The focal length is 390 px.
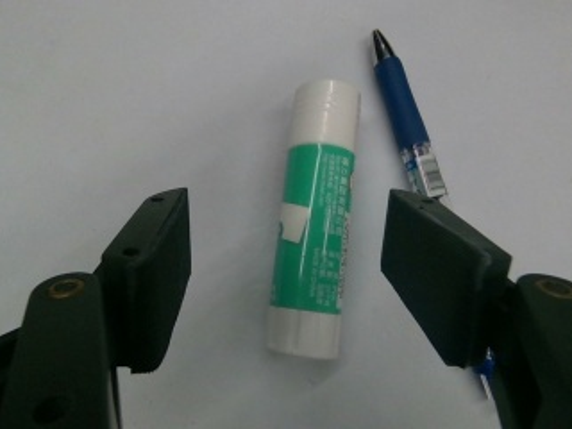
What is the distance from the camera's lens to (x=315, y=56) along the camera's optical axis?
17.2cm

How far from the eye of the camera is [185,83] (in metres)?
0.168

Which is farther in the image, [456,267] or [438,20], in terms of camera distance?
[438,20]

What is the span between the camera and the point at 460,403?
5.69 inches

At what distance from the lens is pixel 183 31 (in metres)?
0.173

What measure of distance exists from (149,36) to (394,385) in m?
0.178

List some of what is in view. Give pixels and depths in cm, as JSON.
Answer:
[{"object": "pen", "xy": [412, 142], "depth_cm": 15.6}, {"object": "glue stick", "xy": [315, 231], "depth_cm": 13.2}]

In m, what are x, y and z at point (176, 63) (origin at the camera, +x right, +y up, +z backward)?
(-0.049, 0.067, -0.169)

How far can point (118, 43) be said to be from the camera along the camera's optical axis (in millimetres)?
171

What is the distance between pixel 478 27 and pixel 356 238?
0.111 metres

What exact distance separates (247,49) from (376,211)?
0.091m

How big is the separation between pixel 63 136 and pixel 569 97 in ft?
0.709

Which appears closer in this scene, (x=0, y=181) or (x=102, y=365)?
(x=102, y=365)

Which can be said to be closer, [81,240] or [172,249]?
[172,249]

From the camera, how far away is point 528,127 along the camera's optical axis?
0.167 metres

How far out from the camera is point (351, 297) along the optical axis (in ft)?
0.496

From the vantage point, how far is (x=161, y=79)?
0.168 metres

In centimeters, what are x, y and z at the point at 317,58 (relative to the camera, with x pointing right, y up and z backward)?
(1.3, 6.9, -17.2)
